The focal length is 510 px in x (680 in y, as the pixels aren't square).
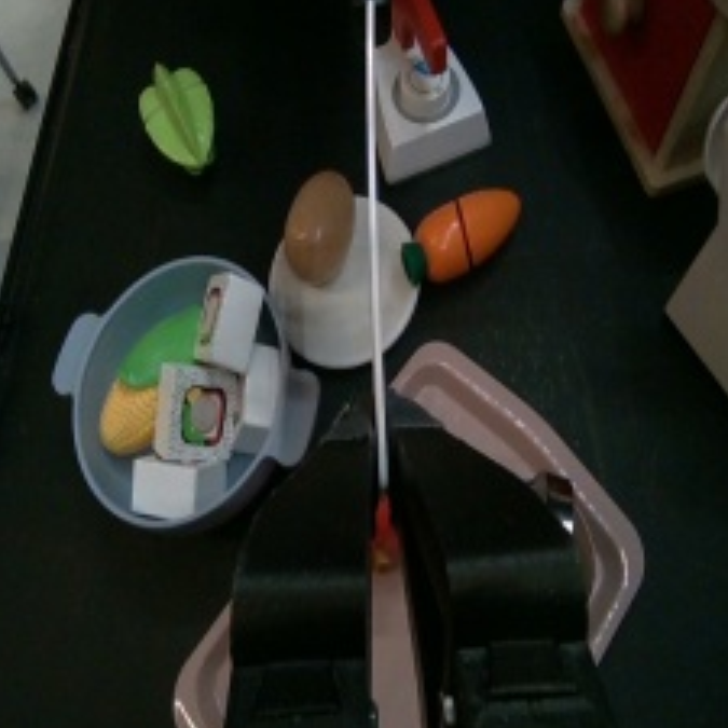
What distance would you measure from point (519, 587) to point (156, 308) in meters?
0.298

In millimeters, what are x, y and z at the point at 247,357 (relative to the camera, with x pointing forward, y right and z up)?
(285, -66, 3)

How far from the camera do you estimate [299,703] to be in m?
0.069

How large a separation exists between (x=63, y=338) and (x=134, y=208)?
0.101m

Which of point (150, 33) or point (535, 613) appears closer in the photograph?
point (535, 613)

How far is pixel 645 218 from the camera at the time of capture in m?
0.366

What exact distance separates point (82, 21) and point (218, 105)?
0.220 metres

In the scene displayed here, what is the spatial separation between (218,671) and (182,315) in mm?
160

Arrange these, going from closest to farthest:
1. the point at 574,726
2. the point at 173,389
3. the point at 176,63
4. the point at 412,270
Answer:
the point at 574,726 < the point at 173,389 < the point at 412,270 < the point at 176,63

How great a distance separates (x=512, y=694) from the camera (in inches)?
2.71

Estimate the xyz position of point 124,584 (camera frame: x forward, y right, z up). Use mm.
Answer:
(306, -146, -101)

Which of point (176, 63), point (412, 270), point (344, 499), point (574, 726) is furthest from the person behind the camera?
point (176, 63)

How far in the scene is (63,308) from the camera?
1.291 feet

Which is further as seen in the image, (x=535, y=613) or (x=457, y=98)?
(x=457, y=98)

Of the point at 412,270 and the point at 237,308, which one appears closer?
the point at 237,308

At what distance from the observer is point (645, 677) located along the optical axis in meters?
0.264

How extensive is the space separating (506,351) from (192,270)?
206mm

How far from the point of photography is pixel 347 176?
41.1 cm

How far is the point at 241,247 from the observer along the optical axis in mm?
396

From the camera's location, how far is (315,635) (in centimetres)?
7.1

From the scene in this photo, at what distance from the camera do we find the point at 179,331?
30.9 centimetres

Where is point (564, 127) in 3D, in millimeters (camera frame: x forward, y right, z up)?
(406, 160, 142)

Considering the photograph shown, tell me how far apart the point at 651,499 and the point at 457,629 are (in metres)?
0.271
